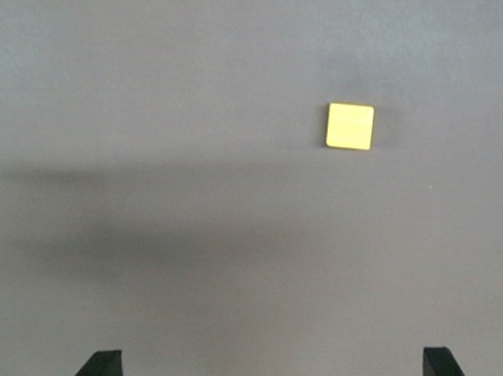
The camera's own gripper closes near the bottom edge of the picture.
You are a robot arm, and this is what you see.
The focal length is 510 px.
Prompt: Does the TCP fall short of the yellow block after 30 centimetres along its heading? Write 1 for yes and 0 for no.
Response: 1

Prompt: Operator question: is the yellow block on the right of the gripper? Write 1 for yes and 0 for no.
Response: 1

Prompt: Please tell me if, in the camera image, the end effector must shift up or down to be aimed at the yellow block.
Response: Nudge it up.

